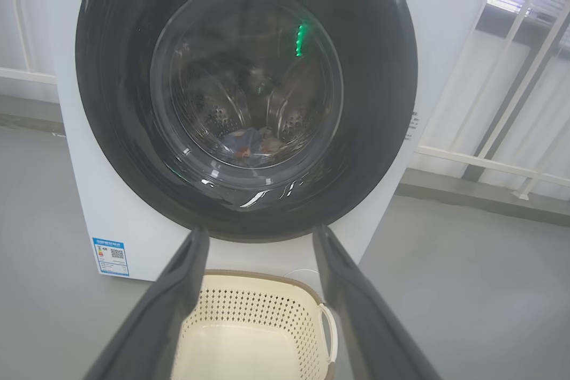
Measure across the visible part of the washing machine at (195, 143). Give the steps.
Physical size ≈ 57.2 cm
Opposite edges: (68, 143), (416, 143)
Size in the image = 416 - 68 = 348 px
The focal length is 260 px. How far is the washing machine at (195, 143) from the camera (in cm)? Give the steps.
Distance from the camera = focal length * physical size / size in the image = 260 * 57.2 / 348 = 42.7 cm
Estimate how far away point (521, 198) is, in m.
1.373
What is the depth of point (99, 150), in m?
0.430
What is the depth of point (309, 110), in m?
0.422
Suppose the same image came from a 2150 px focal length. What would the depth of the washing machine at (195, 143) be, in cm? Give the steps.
Distance from the camera = focal length * physical size / size in the image = 2150 * 57.2 / 348 = 353.4 cm
